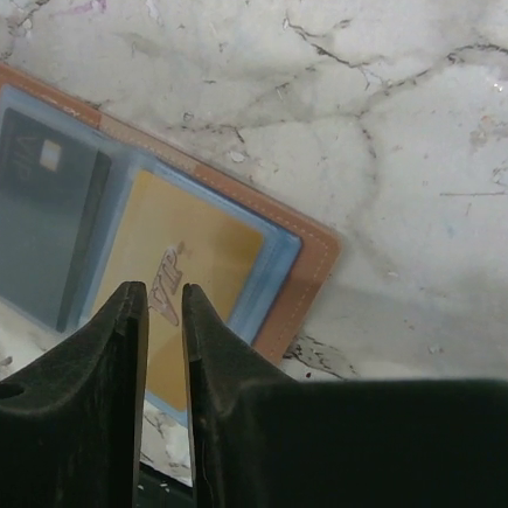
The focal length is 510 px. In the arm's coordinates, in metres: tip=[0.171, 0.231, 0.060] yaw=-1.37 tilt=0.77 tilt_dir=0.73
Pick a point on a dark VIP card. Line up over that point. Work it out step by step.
Dark VIP card: pixel (46, 183)
Spot straight below the gripper: (217, 258)
Error right in the picture ≈ -0.075 m
Error up in the picture ≈ 0.024 m
Picture right, in the arm's axes = (cos(yaw), sin(yaw)) = (cos(-1.37), sin(-1.37)) = (0.199, -0.980)
Picture up, in the arm's axes = (-sin(yaw), cos(yaw)) = (0.980, 0.199)
Move = error right × picture right + error up × picture up = -0.075 × (0.199, -0.980) + 0.024 × (0.980, 0.199) = (0.009, 0.078) m
New position = tip + move = (0.171, 0.231) + (0.009, 0.078) = (0.180, 0.309) m
Distance to move = √(0.009² + 0.078²) = 0.079 m
Lined up already (within 0.02 m)? 0.079 ≥ 0.02, so no
